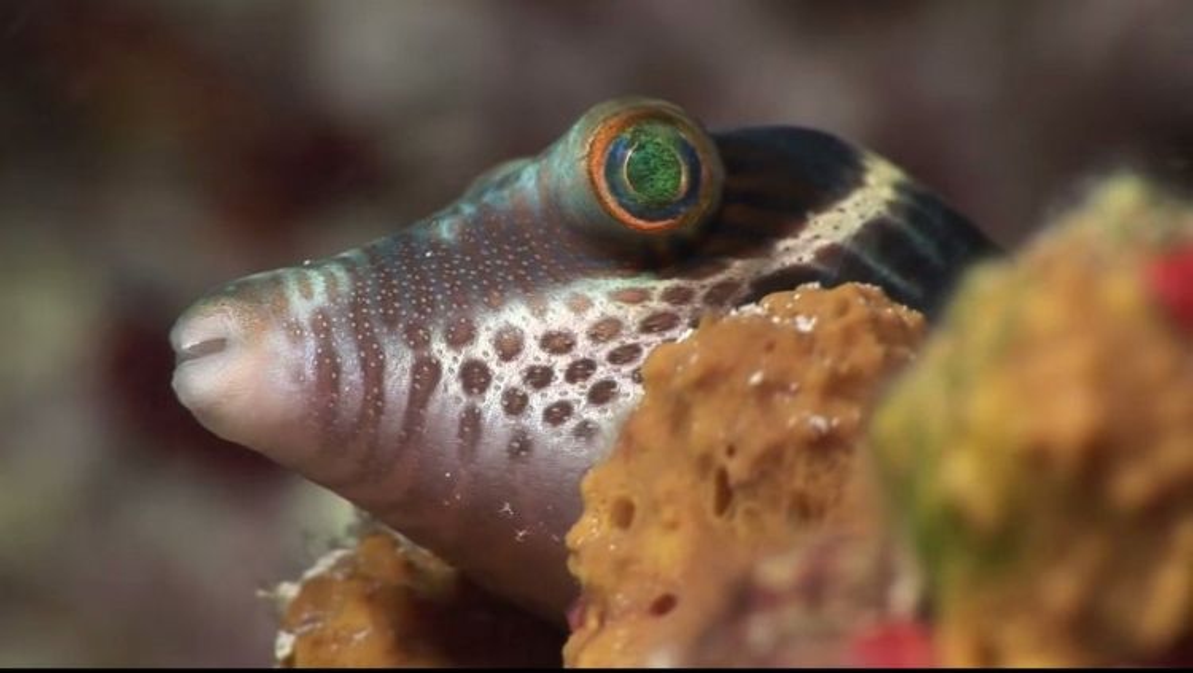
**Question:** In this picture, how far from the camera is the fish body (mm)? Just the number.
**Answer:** 88

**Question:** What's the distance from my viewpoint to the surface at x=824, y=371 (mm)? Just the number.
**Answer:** 71

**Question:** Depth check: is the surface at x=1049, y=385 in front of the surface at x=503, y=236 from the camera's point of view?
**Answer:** yes

